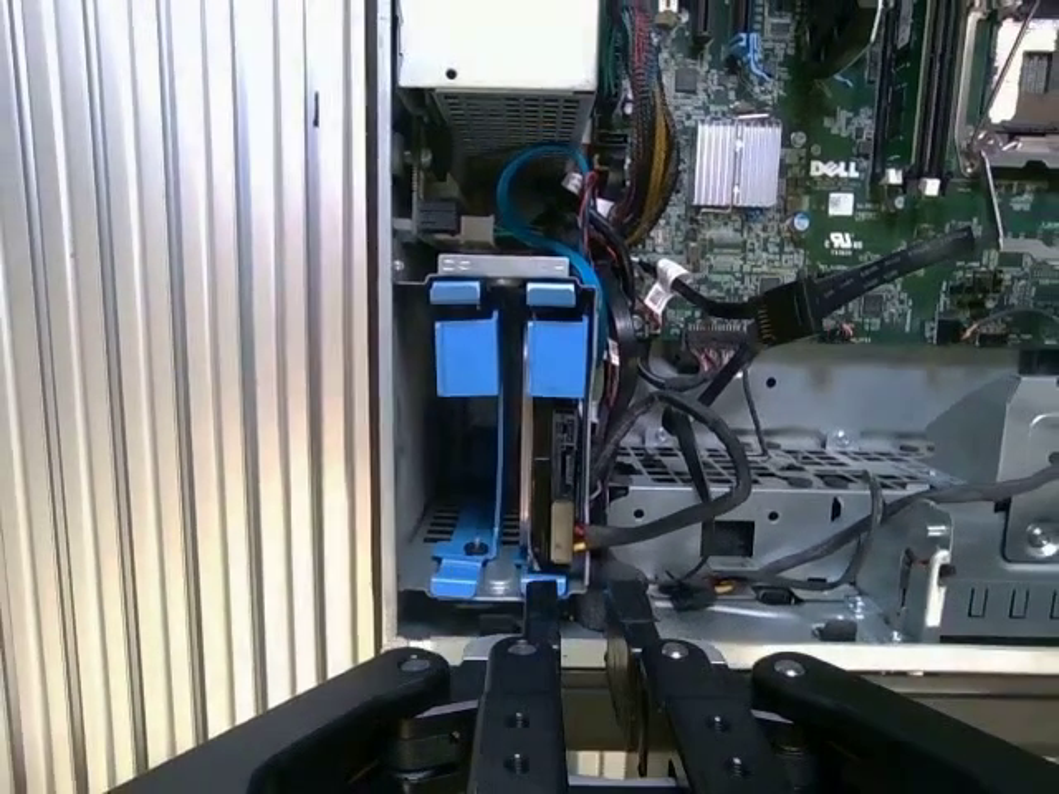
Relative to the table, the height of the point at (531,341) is 156 millimeters.
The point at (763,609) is 121 millimeters above the table.
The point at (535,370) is 154 millimeters above the table.
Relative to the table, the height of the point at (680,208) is 18 millimeters.
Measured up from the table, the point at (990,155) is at 26 millimeters.
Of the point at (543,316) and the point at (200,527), the point at (543,316) is higher.
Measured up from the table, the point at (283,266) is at 0 millimeters.
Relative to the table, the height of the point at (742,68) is 20 millimeters.
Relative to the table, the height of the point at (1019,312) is 16 millimeters.
